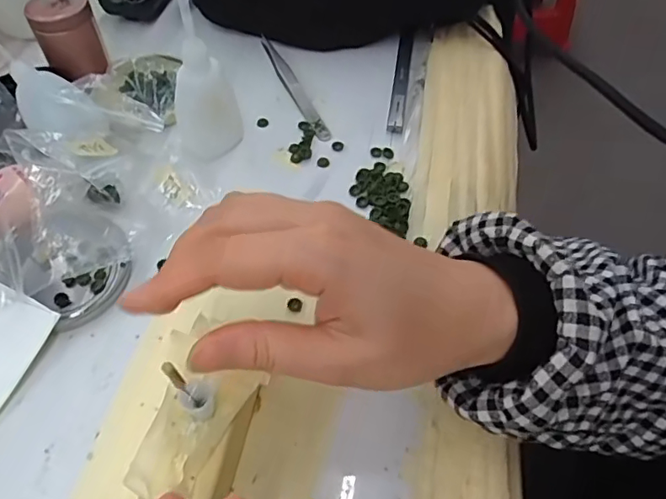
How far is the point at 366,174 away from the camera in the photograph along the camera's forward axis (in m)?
0.358

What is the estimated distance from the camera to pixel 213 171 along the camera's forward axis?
0.362 metres

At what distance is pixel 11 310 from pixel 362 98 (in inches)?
10.63

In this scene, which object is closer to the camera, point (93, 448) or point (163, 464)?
point (163, 464)

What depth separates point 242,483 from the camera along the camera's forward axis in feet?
0.835

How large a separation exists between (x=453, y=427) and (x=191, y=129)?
24.1 cm

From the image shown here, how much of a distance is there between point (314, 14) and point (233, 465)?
0.338 m

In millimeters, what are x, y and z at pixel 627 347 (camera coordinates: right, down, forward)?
(127, 42, 243)

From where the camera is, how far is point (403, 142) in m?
0.380

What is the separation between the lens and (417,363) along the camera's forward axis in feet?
0.681

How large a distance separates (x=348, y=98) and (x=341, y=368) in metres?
0.257

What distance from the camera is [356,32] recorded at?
436mm

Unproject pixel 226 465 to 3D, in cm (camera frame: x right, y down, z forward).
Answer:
(-4.5, 9.1, 23.3)

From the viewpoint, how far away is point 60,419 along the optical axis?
0.270 meters

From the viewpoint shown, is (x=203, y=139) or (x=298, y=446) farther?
(x=203, y=139)

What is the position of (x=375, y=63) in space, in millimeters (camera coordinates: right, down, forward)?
(34, -147, 426)

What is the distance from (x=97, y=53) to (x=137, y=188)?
12.9 centimetres

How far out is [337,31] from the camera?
0.434m

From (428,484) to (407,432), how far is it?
0.97 inches

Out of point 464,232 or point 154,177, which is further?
point 154,177

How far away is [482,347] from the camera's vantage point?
0.221 m

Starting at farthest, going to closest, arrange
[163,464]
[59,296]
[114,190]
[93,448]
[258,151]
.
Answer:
[258,151] → [114,190] → [59,296] → [93,448] → [163,464]

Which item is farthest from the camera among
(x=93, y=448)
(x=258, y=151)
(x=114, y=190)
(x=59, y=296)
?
(x=258, y=151)
